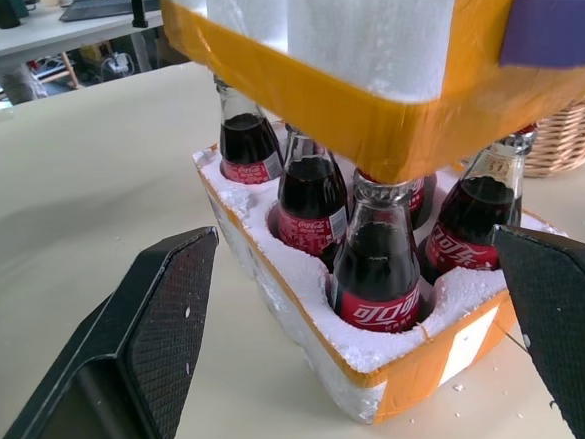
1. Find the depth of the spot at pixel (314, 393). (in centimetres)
28.2
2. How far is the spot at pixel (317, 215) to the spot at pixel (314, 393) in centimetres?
12.9
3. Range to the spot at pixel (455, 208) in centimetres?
23.9
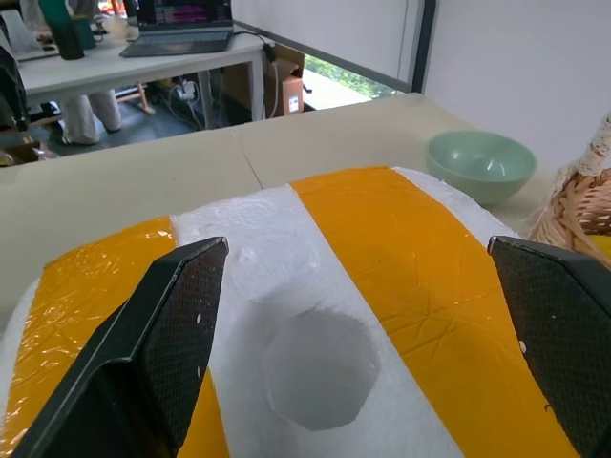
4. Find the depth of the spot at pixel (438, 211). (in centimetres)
16.7
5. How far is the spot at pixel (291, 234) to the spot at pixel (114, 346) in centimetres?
9.4
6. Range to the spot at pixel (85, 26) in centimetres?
101.1
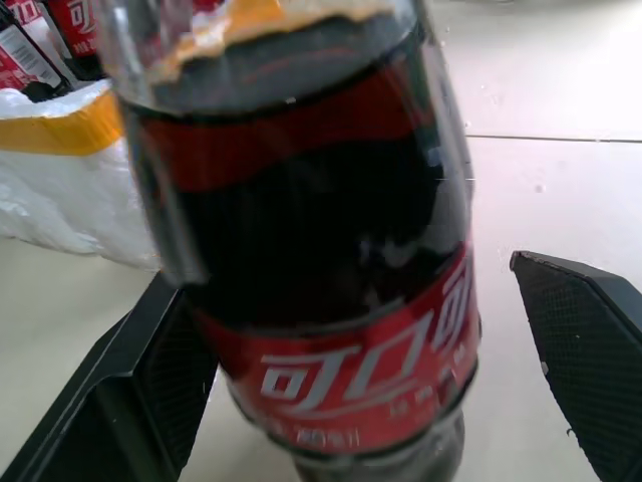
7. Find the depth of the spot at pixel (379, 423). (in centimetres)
6.6
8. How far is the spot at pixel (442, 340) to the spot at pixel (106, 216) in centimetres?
16.8
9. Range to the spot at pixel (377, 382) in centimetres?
6.1
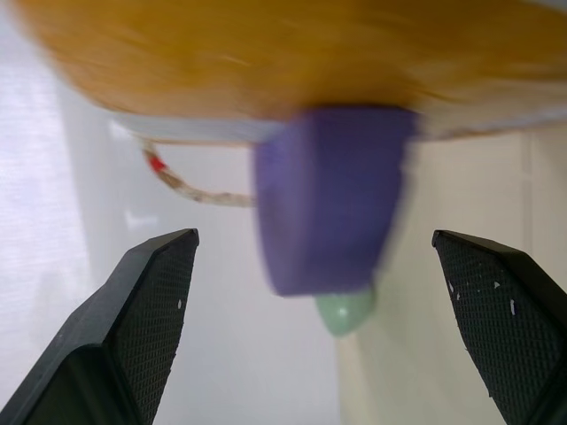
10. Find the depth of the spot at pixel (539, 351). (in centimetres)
6.4
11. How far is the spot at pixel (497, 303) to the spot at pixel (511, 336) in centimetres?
0.7
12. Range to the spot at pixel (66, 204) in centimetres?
50.6
